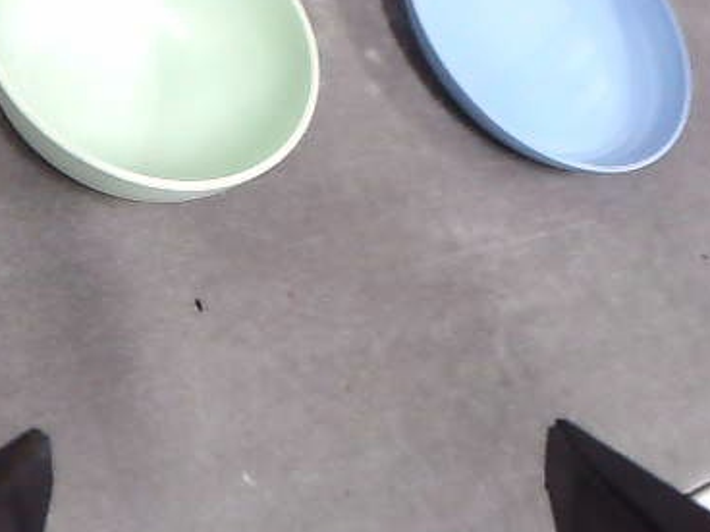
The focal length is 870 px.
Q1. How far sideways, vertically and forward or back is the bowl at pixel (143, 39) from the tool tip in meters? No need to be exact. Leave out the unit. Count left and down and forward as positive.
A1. (0.07, -0.02, 0.29)

